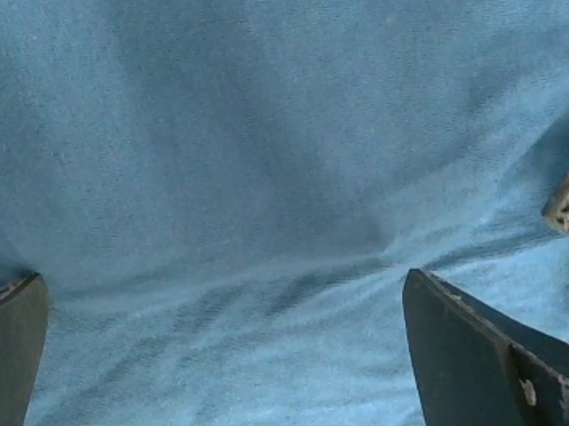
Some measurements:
Between pixel (108, 199) and pixel (34, 128), what's the distance? Give it in millimeters.
=> 23
Could you estimate how far pixel (108, 199) is from the camera? Give it in millimeters.
=> 142
the depth at pixel (476, 183)? Give it in millimeters.
=> 185
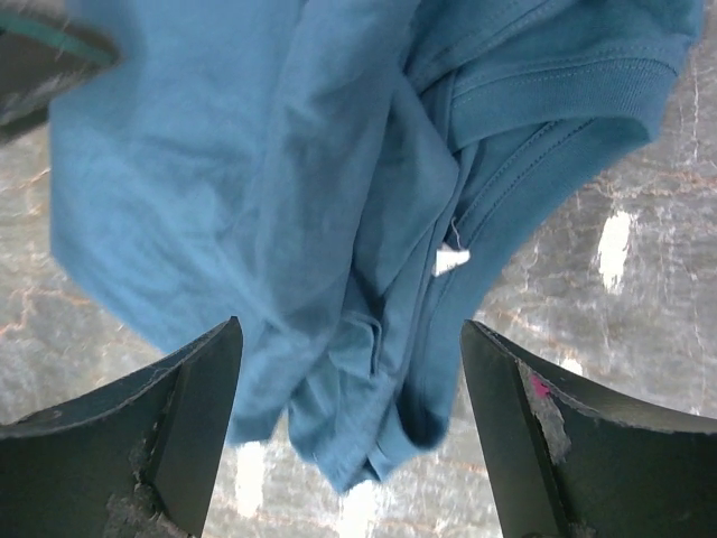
Between pixel (449, 230) and pixel (700, 224), what's the distance? Give it in millimeters.
=> 91
Could you estimate how far pixel (661, 120) is from the camera? Give it in millimeters.
=> 156
the depth at pixel (221, 437)? Give it in millimeters.
=> 125
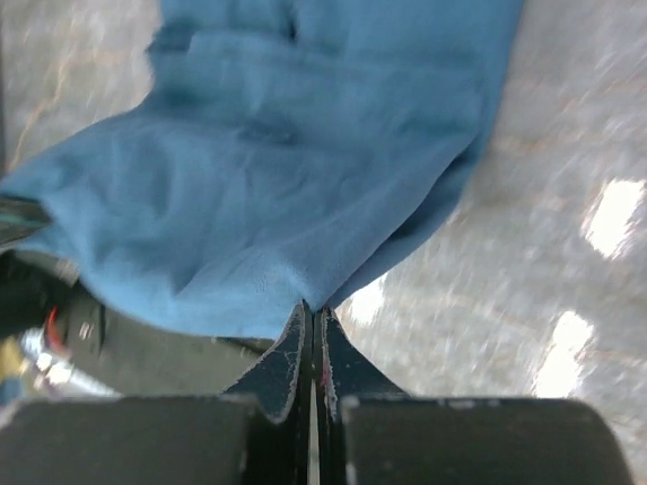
Between pixel (89, 332) and pixel (38, 80), what's the distance? Give it in millimeters.
=> 241
Could you estimate how far pixel (498, 362) is from the camera? Give it in millimeters.
=> 258
the depth at pixel (514, 351)? Give it in millimeters.
=> 253
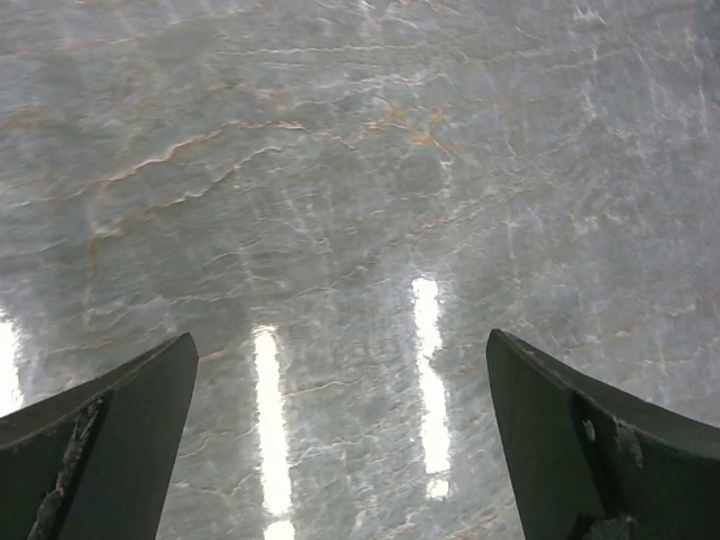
Between pixel (558, 381) and pixel (426, 170), what's the distance? Give it in millimeters.
=> 218
Could you estimate how far pixel (203, 109) is from the camera? Give it in millimeters.
=> 247
the depth at pixel (597, 407)? Give it in millimeters.
=> 90
